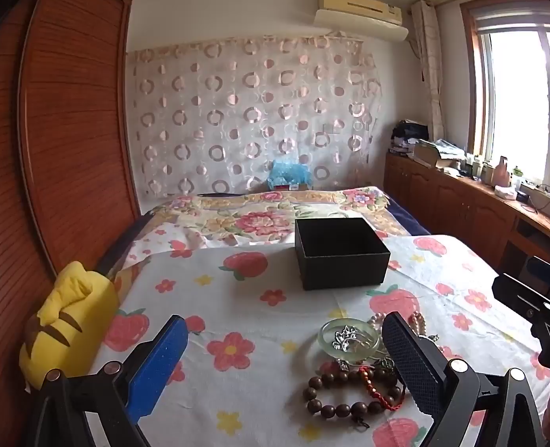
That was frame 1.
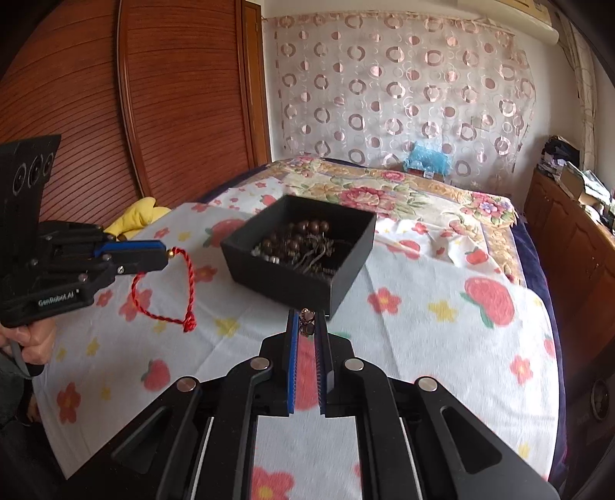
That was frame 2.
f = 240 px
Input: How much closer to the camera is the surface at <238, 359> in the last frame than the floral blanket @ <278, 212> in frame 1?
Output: 1.14 metres
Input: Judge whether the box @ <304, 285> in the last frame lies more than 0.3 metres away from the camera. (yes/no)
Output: no
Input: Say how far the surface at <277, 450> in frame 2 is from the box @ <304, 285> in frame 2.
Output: 0.14 metres
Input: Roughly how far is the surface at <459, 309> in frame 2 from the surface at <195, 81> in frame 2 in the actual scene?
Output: 1.23 metres
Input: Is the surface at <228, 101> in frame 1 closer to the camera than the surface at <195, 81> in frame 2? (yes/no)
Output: no
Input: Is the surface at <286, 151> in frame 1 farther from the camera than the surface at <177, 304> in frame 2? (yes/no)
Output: yes
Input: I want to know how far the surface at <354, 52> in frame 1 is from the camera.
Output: 1.76 metres
